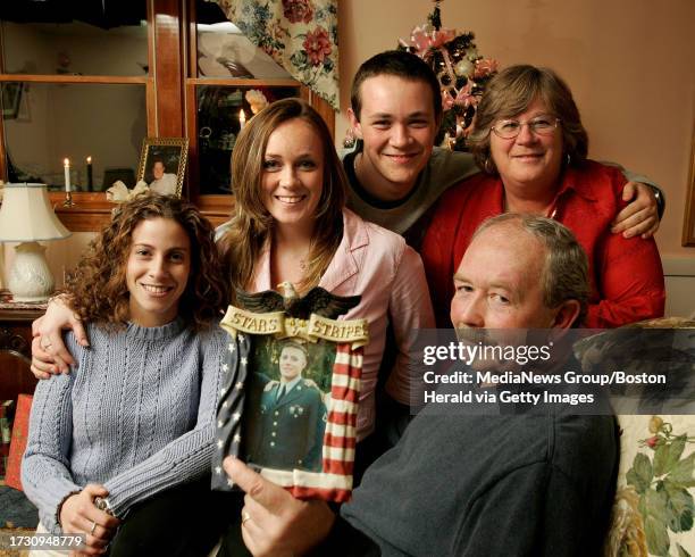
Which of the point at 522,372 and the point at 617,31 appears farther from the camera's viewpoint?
the point at 617,31

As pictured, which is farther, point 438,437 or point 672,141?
point 672,141

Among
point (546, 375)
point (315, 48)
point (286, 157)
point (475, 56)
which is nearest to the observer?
point (546, 375)

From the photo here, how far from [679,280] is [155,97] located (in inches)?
112

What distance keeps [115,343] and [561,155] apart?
1.19m

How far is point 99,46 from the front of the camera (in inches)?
121

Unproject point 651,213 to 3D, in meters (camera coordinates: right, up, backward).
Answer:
(0.76, 0.16, -1.53)

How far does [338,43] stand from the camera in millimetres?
2971

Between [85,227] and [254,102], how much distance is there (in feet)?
3.50

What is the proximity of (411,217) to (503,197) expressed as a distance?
26 cm

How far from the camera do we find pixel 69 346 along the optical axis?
1438mm

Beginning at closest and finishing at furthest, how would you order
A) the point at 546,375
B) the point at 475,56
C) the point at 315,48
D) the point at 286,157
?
1. the point at 546,375
2. the point at 286,157
3. the point at 475,56
4. the point at 315,48

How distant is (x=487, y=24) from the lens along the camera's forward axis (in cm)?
299

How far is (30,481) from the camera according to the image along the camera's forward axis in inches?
52.6

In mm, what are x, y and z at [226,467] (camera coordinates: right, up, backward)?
(-173, -271, -874)

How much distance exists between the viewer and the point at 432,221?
1.71 meters

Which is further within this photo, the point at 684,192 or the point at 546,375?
the point at 684,192

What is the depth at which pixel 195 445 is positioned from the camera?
130 cm

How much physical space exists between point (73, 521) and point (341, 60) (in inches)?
95.1

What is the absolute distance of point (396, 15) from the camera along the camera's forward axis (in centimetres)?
299

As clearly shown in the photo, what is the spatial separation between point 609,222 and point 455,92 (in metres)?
1.03

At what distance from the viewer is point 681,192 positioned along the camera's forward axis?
3.15m

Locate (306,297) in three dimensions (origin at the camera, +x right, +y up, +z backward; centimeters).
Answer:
(-6, -3, -91)
